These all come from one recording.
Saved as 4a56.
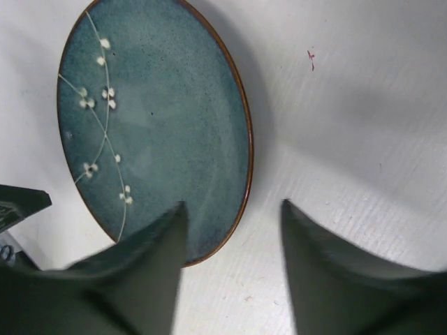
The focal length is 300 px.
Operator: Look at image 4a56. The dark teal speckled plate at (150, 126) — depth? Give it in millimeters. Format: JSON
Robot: {"answer_mm": 243}
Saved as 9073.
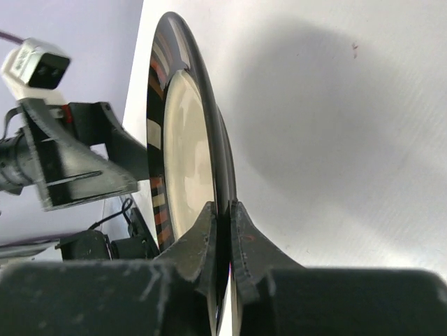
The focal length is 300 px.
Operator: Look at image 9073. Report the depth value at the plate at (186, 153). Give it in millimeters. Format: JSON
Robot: {"answer_mm": 217}
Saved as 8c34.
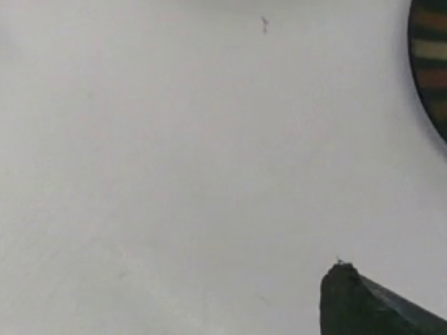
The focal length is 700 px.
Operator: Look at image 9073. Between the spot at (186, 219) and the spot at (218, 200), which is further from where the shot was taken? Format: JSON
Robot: {"answer": "spot at (186, 219)"}
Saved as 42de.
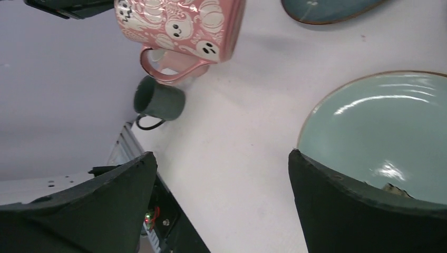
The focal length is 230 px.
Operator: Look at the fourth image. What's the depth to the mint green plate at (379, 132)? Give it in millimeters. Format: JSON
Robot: {"answer_mm": 262}
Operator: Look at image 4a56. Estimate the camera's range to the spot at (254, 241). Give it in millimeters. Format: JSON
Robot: {"answer_mm": 214}
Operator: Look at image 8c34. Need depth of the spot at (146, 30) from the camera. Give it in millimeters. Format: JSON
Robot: {"answer_mm": 458}
